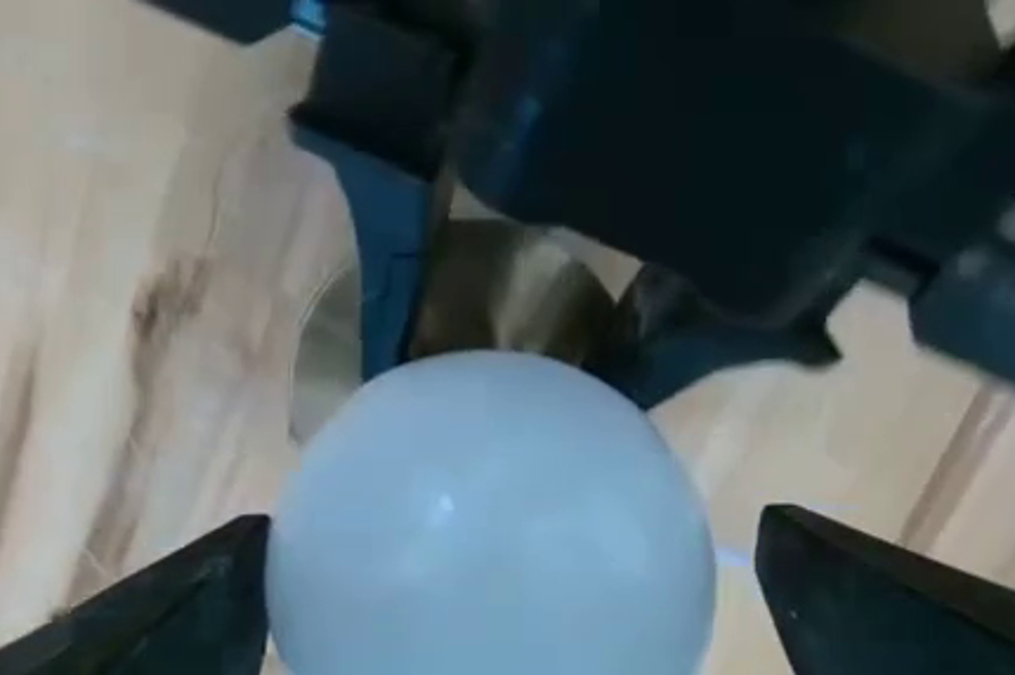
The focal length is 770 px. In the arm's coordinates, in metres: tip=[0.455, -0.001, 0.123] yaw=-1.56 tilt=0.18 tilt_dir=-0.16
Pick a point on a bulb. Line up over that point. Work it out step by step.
Bulb: pixel (494, 567)
Where the gripper would land: (520, 556)
Offset right in the image ≈ -0.005 m
Offset up in the image ≈ 0.003 m
Image right, in the arm's axes = (cos(yaw), sin(yaw)) = (cos(-1.56), sin(-1.56)) = (0.011, -1.000)
Image up, in the arm's axes = (-sin(yaw), cos(yaw)) = (1.000, 0.011)
Move = offset right × image right + offset up × image up = -0.005 × (0.011, -1.000) + 0.003 × (1.000, 0.011) = (0.003, 0.005) m
New position = tip + move = (0.455, -0.001) + (0.003, 0.005) = (0.458, 0.004) m
Distance to move = √(0.003² + 0.005²) = 0.006 m
Lined up before moving (within 0.02 m)? 0.006 < 0.02, so yes
